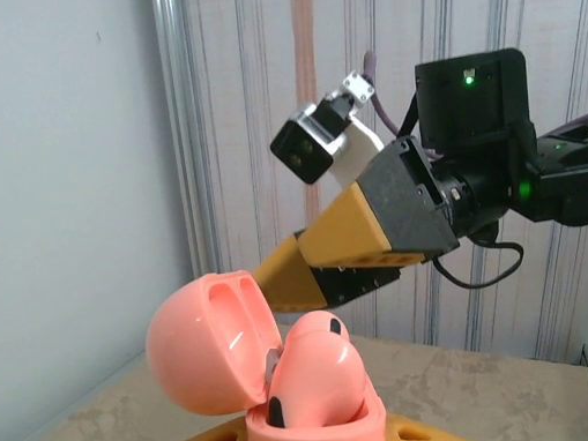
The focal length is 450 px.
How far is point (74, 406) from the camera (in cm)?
67.8
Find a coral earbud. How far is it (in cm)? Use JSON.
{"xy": [319, 381], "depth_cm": 6.8}
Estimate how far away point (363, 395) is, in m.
0.07
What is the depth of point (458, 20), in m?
0.66
